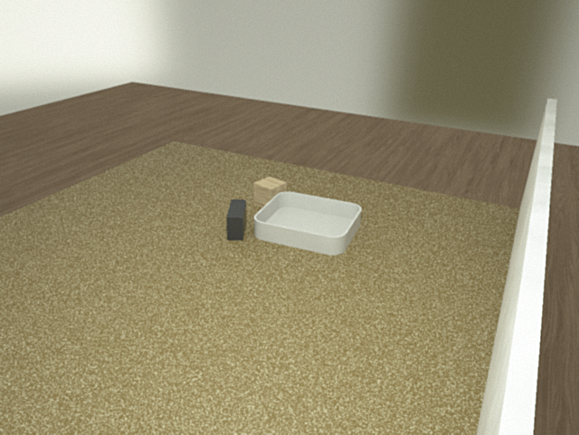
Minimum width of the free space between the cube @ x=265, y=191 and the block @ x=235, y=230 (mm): 82
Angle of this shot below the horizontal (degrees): 27
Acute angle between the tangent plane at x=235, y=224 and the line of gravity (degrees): 0
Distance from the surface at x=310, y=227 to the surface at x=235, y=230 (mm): 186
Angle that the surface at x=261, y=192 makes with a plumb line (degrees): 0
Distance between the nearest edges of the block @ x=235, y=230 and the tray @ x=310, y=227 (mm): 23
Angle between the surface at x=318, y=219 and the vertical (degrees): 90
